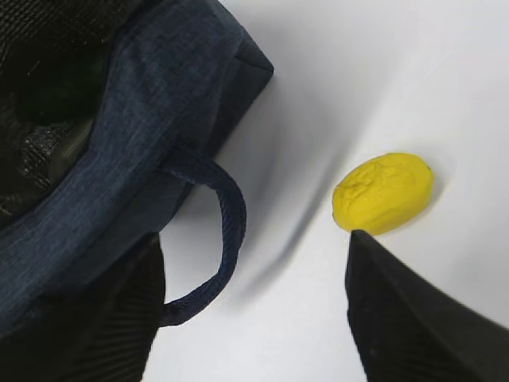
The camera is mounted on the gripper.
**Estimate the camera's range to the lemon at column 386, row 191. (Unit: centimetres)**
About 24.4 cm.

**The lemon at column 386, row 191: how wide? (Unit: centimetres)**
Probably around 4.6 cm.

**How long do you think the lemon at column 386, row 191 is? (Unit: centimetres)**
I'd put the lemon at column 386, row 191 at 6.8 cm.

